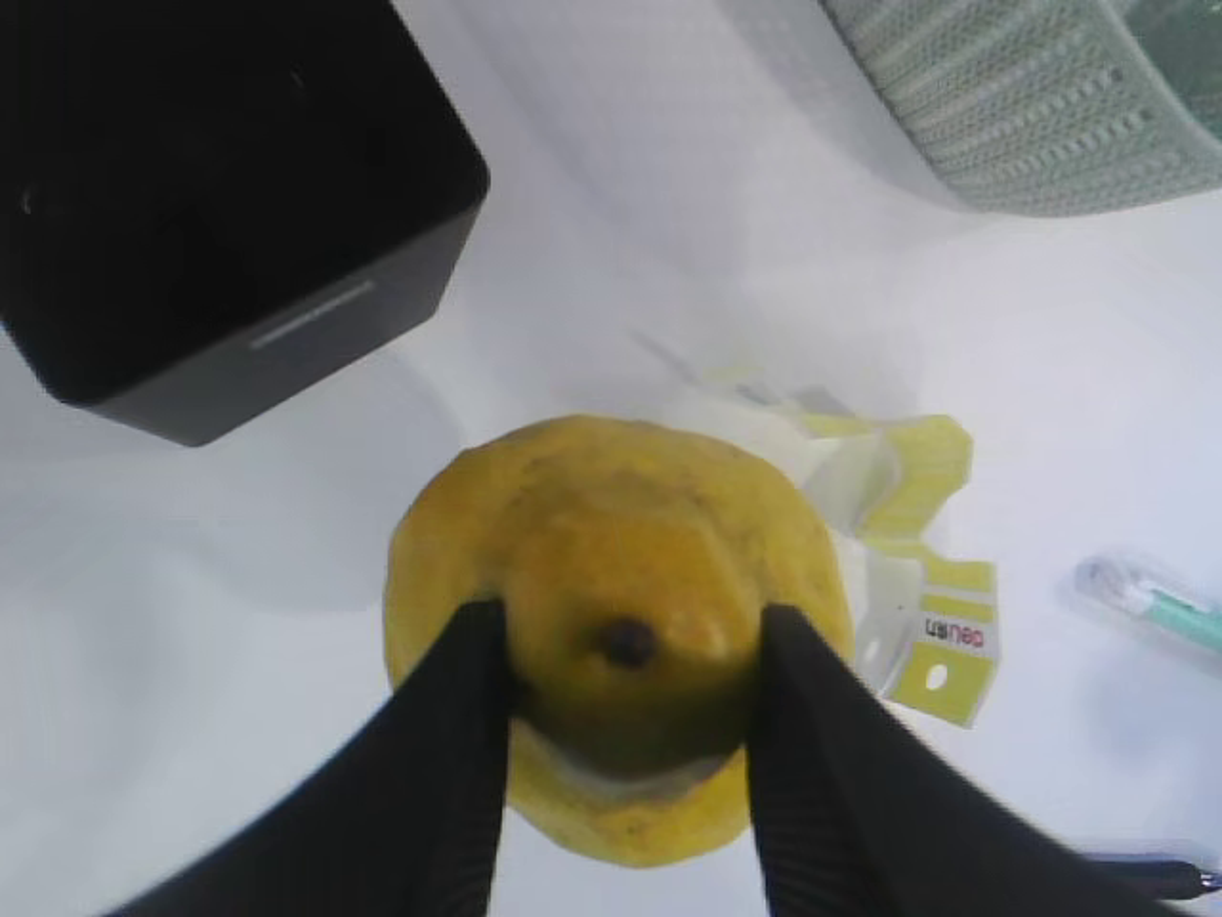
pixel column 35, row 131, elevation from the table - 4.0in
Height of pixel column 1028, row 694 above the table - 0.0in
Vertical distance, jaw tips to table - 5.4in
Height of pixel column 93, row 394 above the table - 4.0in
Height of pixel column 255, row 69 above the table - 4.0in
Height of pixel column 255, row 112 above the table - 4.0in
